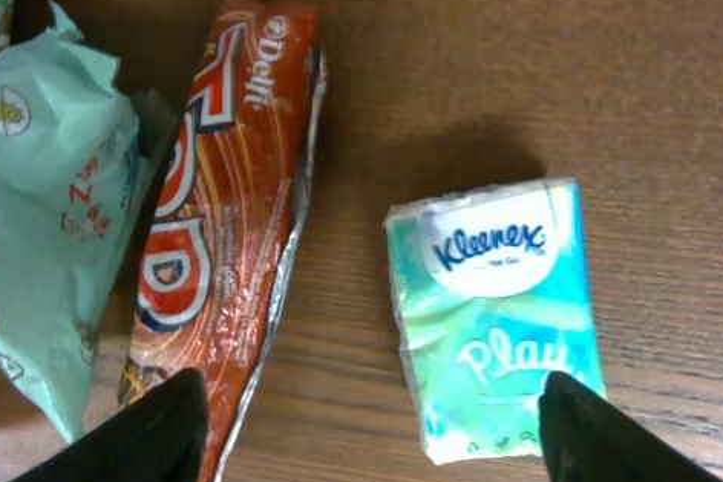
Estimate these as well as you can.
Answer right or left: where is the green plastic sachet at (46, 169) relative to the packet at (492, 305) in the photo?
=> Left
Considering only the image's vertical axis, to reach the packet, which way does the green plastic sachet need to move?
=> Down
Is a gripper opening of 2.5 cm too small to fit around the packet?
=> Yes
